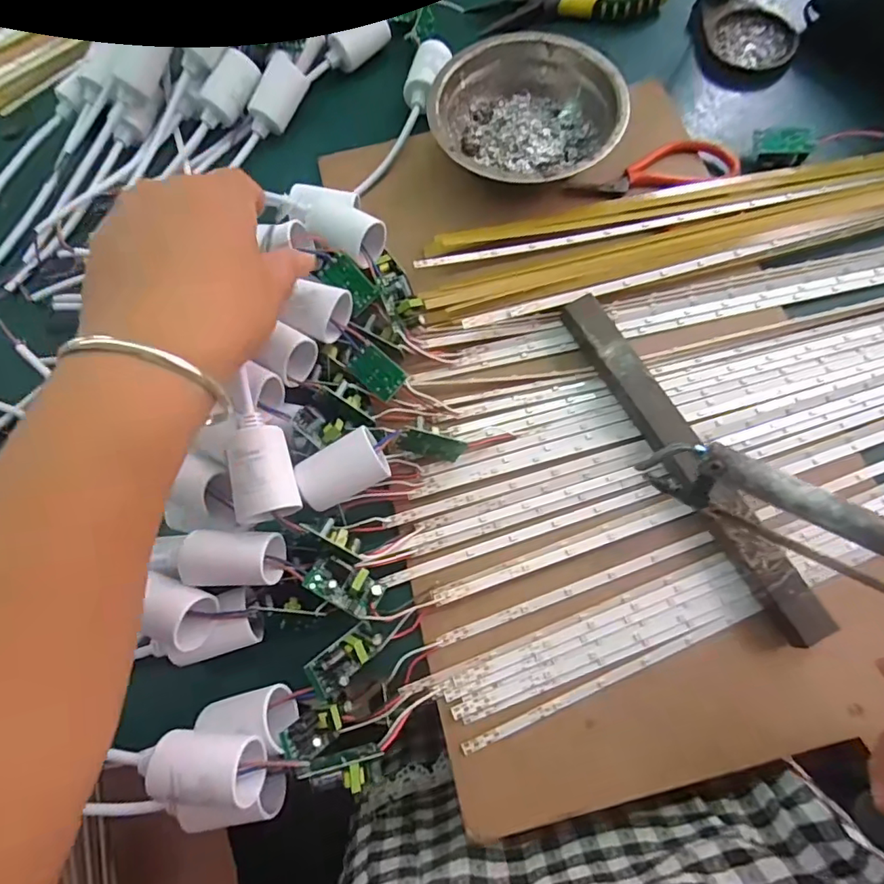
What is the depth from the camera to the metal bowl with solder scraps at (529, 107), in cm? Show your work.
Edges: (427, 107), (631, 107)
Actual size parallel to the image plane ≈ 14.0 cm
Size in pixels = 631 − 427 = 204 px
Focal length ≈ 530 px
Depth = focal length × actual size / size in pixels = 530 × 14.0 / 204 = 36.4 cm
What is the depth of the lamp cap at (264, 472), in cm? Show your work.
Edges: (246, 423), (271, 519)
Actual size parallel to the image plane ≈ 5.0 cm
Size in pixels = √((271 − 246)² + (519 − 423)²) = 99 px
Depth = focal length × actual size / size in pixels = 530 × 5.0 / 99 = 26.8 cm
